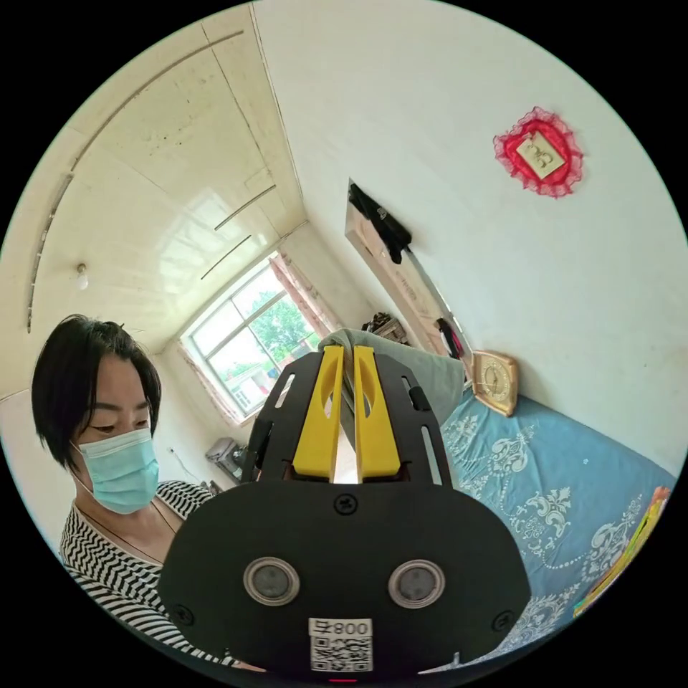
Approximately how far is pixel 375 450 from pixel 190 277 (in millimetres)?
3645

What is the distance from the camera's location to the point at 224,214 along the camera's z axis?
1.865 meters

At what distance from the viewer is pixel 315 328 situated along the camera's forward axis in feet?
11.195

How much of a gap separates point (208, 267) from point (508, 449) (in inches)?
158.25

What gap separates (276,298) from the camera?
11.951 feet

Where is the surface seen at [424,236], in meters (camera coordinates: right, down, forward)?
(0.441, -0.646, 0.974)

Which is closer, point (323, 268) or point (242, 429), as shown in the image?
point (323, 268)

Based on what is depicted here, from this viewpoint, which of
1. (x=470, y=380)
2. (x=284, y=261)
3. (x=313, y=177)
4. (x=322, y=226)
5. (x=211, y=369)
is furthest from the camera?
(x=211, y=369)

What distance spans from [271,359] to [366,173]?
3549mm

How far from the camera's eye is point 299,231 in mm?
3174

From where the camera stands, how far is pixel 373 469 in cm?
6.0

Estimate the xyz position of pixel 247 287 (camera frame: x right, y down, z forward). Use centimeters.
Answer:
(-196.4, -127.4, 360.4)

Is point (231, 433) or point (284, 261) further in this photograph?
point (231, 433)

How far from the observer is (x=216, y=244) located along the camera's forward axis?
2267 mm

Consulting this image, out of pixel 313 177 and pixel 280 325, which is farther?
pixel 280 325

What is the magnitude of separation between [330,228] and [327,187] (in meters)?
0.973

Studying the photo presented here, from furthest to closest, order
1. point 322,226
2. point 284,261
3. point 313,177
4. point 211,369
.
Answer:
point 211,369 > point 284,261 > point 322,226 > point 313,177

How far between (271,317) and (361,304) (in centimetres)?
176.8

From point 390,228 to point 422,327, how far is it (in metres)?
1.349

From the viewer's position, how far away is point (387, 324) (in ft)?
8.465

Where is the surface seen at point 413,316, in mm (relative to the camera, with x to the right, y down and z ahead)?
(773, -397, 2201)

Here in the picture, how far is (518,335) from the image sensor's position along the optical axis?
74.9 cm

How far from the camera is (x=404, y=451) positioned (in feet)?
0.209
